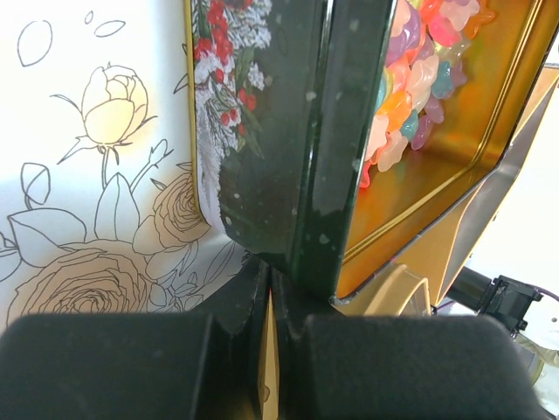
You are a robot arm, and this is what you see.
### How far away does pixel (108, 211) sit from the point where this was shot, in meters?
0.091 meters

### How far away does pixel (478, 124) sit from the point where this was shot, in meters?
0.202 meters

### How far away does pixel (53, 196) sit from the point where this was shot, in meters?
0.080 meters

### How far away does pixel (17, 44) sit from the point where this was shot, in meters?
0.064 meters

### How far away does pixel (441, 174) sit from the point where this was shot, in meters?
0.197 meters

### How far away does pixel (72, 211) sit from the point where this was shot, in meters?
0.084 meters

